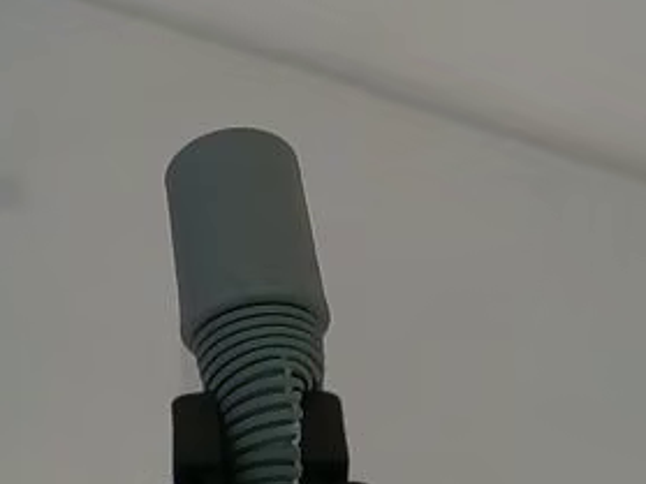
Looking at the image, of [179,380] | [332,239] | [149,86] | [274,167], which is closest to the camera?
[274,167]

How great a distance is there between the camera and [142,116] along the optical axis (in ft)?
1.39

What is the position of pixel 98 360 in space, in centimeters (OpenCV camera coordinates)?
(-8.1, 4.3, 32.0)

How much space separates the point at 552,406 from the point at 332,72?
23.3 centimetres

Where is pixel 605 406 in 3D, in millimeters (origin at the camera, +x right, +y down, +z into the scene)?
(96, 57, 322)

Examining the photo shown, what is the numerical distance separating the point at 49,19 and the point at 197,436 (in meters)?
0.37

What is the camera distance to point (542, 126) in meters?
0.43

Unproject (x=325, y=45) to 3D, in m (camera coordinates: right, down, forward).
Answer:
(0.000, -0.104, 0.494)

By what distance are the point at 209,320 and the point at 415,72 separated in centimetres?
31.3

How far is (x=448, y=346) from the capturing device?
334 millimetres

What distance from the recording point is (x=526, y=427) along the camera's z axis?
1.023 ft

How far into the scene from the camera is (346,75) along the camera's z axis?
1.585ft

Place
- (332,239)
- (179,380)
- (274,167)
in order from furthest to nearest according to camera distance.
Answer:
(332,239) → (179,380) → (274,167)

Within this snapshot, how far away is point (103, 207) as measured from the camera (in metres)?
0.38

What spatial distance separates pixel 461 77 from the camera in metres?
0.46

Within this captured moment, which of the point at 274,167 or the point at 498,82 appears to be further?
the point at 498,82

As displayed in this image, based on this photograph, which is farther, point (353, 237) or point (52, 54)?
point (52, 54)

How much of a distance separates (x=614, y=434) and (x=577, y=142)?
16.0 centimetres

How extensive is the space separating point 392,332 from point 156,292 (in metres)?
0.09

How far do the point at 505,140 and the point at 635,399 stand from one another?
0.479 ft

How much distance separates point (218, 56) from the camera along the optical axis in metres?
0.46

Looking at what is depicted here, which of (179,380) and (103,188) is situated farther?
(103,188)

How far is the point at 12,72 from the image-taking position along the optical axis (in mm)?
443
